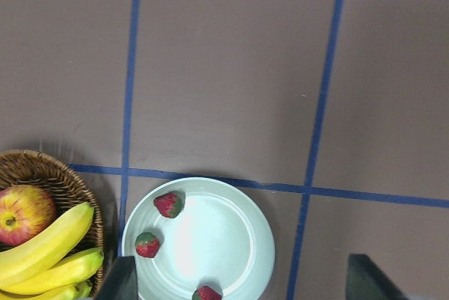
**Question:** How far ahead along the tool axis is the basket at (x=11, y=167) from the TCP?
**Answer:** Approximately 11.5 in.

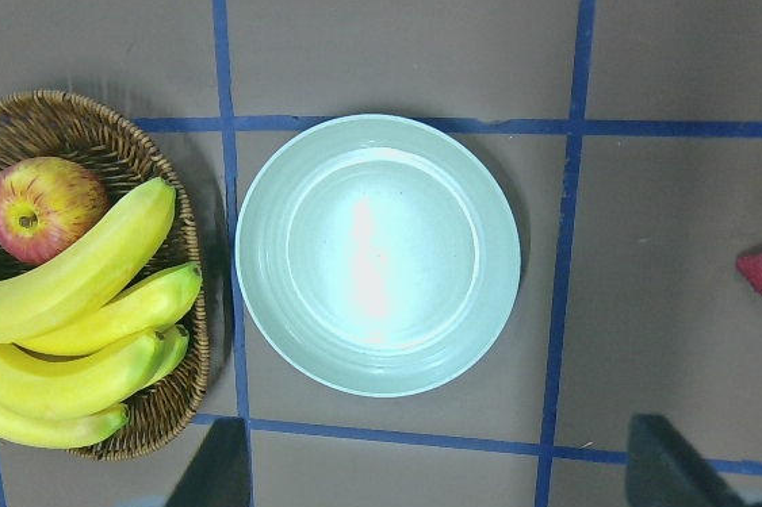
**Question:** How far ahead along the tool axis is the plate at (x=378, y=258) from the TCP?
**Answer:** Approximately 11.6 in.

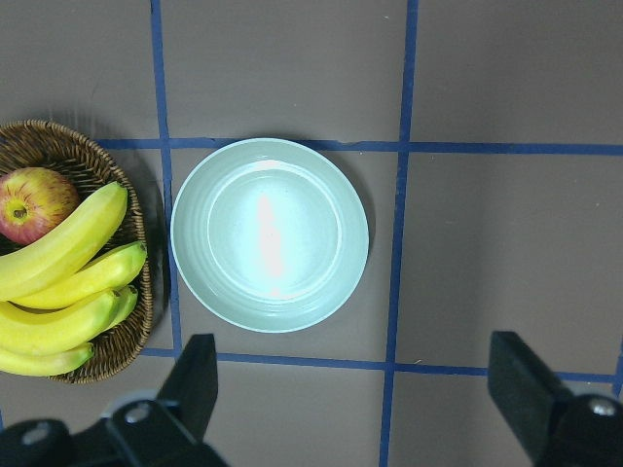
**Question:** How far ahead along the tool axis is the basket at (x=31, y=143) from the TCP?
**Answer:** Approximately 12.0 in.

